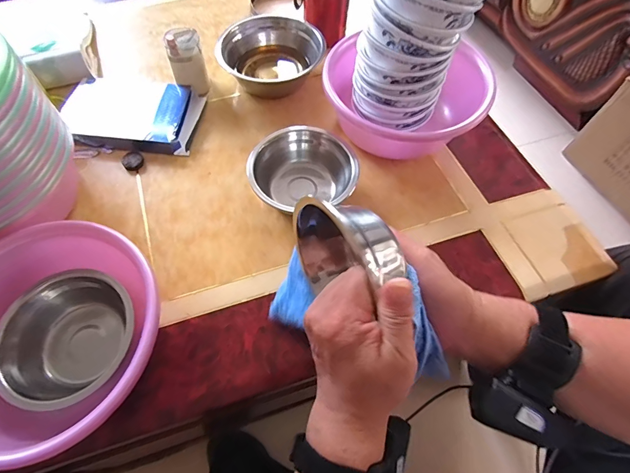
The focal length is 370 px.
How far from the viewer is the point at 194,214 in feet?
1.567

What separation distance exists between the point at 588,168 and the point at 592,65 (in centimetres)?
30.0

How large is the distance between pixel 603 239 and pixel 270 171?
120.3 cm

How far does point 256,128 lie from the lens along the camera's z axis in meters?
0.558

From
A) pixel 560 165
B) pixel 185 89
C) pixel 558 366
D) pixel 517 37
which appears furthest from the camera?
pixel 517 37

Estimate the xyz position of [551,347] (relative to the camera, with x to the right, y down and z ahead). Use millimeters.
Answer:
(177, 84, 294)

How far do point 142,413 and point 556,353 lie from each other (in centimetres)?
37.4

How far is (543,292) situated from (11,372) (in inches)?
22.68

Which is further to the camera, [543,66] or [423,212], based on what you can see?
[543,66]

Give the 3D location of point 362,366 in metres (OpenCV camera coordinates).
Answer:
(0.030, 0.084, 0.242)

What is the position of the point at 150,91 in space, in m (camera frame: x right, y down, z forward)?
(-0.290, -0.254, 0.621)

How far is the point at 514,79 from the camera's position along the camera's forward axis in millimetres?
1442

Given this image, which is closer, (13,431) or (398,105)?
(13,431)

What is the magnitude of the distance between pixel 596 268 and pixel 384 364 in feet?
1.254

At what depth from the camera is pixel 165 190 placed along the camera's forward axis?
1.623 ft

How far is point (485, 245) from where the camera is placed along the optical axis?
482mm

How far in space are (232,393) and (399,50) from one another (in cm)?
41.3

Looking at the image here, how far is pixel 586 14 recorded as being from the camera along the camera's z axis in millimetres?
1136

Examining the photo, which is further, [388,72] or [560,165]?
[560,165]

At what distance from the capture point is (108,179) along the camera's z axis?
1.660 feet

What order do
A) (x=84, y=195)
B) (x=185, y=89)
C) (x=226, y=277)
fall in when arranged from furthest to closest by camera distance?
1. (x=185, y=89)
2. (x=84, y=195)
3. (x=226, y=277)

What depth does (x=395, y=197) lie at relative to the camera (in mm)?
506

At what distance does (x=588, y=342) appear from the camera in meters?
0.295
